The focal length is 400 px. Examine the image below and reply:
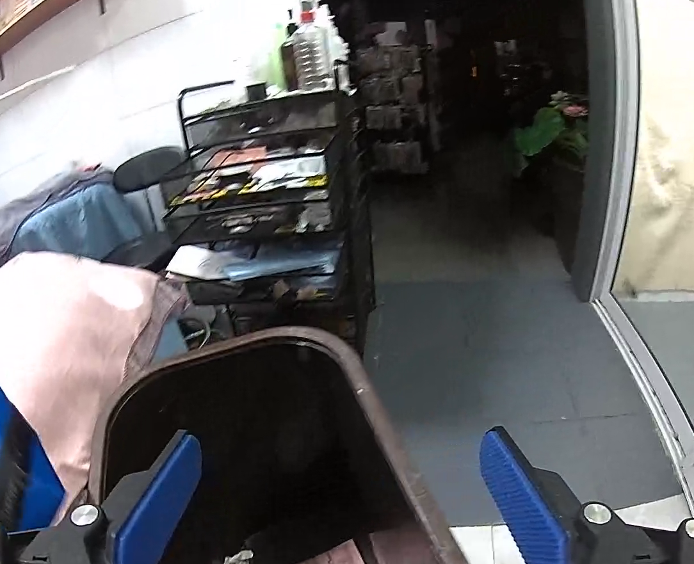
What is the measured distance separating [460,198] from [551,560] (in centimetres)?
271.4

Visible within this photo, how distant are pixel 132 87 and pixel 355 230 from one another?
1.03 metres

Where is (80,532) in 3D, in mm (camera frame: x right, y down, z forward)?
(-55, 49, 54)

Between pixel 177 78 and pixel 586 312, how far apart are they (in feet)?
5.69

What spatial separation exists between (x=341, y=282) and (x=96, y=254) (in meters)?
0.86

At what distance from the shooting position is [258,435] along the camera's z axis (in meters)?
0.36

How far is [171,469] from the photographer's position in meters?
0.09

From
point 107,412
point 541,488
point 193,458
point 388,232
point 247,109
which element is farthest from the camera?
point 388,232

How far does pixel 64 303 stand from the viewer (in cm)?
32.2

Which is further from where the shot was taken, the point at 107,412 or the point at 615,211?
the point at 615,211

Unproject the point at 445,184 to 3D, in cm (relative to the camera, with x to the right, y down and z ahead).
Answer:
(75.7, -76.6, 294.3)

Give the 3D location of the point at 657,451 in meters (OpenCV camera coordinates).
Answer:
(0.865, 0.431, 0.759)

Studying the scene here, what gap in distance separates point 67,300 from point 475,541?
2.843ft

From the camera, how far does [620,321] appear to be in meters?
1.19

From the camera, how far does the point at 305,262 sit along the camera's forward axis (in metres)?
0.81

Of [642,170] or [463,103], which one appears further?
[463,103]

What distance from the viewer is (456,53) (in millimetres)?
2726

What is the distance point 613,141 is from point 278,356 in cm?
132.7

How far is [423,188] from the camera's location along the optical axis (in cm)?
284.4

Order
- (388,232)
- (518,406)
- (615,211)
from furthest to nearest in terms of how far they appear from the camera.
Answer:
(388,232) → (615,211) → (518,406)

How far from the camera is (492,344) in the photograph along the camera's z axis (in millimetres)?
1259

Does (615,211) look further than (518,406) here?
Yes

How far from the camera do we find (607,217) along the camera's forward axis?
3.872 ft
